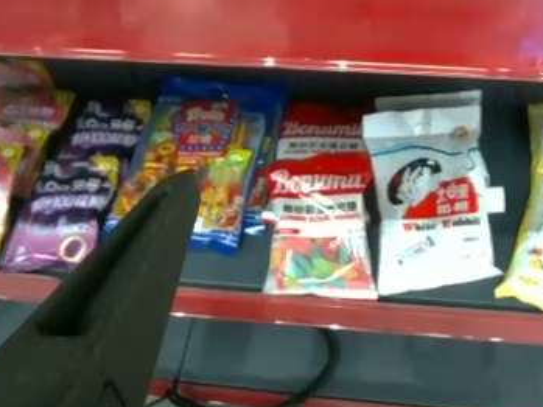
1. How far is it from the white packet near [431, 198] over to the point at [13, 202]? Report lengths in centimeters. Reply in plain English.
The Euclidean distance from the white packet near [431, 198] to the point at [13, 202] measures 52.1 cm.
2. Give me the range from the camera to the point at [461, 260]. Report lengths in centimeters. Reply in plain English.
Relative to the camera, the point at [461, 260] sits at a depth of 54.9 cm.
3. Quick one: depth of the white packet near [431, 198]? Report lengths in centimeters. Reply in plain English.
The white packet near [431, 198] sits 57.2 cm from the camera.
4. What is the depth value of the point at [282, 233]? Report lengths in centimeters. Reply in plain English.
The distance between the lens and the point at [282, 233] is 60.0 cm.
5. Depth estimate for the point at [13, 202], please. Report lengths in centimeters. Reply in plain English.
As far as I can tell, the point at [13, 202] is 70.0 cm from the camera.
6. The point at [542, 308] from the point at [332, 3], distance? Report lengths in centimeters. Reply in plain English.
distance from the point at [542, 308] to the point at [332, 3] is roughly 41.9 cm
